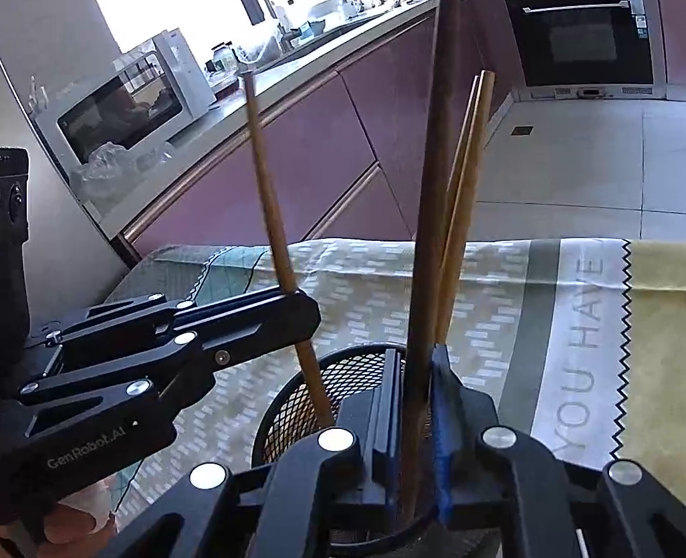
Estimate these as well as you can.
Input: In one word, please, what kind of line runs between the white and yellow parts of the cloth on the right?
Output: Zigzag
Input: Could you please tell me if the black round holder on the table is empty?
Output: No, it has sticks in it.
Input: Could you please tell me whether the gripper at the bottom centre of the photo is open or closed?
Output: It is closed around a dark wooden stick.
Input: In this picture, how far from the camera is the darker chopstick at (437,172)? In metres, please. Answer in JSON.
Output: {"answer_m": 0.10}
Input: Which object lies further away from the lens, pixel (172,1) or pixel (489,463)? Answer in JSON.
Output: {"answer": "pixel (172,1)"}
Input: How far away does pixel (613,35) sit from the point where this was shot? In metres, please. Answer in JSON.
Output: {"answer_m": 1.48}
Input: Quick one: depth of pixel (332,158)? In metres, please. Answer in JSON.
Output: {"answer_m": 1.08}
